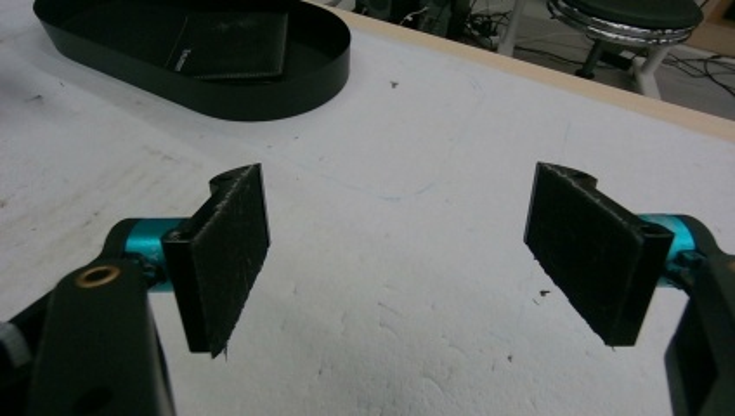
Query: From where this photo was taken, how far away is the spot at pixel column 260, row 349? Answer in cm. Leave out the unit.
Result: 16.9
Query: Which has the lower depth value, the spot at pixel column 621, row 366 or the spot at pixel column 465, row 165?
Result: spot at pixel column 621, row 366
Query: Say whether the spot at pixel column 583, row 314 is located less than 6 cm from the camera that shot this.
Result: no
Query: Is the separation between the spot at pixel column 617, row 92 and the camera under 20 cm?
Result: no
Query: distance the spot at pixel column 260, row 349 and the spot at pixel column 111, row 163
Answer in cm. Leave out the unit.
Result: 16.6
Query: Tell me the distance from the viewpoint to the spot at pixel column 111, row 163. Answer in cm. Leave out the unit.
Result: 24.2
